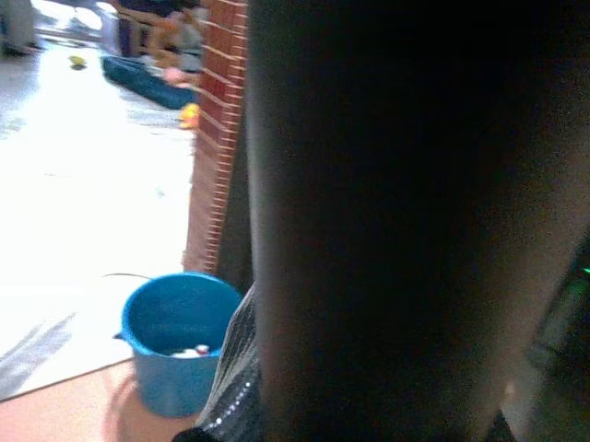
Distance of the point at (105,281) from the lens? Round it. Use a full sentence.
The range from the camera to the point at (105,281) is 114 cm.
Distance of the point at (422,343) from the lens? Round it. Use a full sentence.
The range from the camera to the point at (422,343) is 8 cm.
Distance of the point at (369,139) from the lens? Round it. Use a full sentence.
The range from the camera to the point at (369,139) is 6 cm.
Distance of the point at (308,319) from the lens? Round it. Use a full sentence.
The range from the camera to the point at (308,319) is 8 cm.
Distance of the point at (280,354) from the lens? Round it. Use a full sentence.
The range from the camera to the point at (280,354) is 9 cm.
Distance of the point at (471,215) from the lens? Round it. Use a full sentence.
The range from the camera to the point at (471,215) is 6 cm.
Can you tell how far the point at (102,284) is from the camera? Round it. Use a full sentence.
The point at (102,284) sits 112 cm from the camera.
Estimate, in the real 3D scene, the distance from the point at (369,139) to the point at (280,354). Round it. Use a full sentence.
Measured in 3D, the distance from the point at (369,139) to the point at (280,354) is 6 cm.
